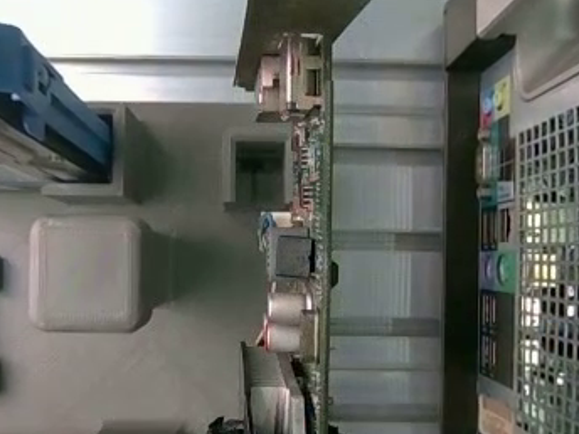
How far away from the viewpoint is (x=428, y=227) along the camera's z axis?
0.312m

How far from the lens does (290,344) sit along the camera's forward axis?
141 millimetres

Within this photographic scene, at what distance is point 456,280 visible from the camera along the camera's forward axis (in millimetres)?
294

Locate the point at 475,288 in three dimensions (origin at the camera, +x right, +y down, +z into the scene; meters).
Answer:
(0.081, 0.032, 0.293)

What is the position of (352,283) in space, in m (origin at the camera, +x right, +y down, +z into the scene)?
(0.029, 0.031, 0.309)

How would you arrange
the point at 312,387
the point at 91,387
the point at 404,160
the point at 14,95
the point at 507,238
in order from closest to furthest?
1. the point at 312,387
2. the point at 14,95
3. the point at 507,238
4. the point at 91,387
5. the point at 404,160

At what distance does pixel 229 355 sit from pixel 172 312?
3.3 cm

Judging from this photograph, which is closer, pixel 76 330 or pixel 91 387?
pixel 76 330

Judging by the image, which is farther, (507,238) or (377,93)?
(377,93)

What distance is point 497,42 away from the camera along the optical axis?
0.266m

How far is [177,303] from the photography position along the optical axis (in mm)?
298

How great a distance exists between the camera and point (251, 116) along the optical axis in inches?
12.03

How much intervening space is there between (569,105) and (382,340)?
0.450 feet

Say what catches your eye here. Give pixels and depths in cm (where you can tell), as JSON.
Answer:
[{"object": "tray", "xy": [165, 377], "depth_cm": 29.6}, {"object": "gpu", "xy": [313, 226]}]

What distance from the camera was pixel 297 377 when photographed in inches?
5.36

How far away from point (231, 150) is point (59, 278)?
0.384ft

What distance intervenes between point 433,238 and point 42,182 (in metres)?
0.175

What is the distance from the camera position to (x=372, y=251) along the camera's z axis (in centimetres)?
31.0
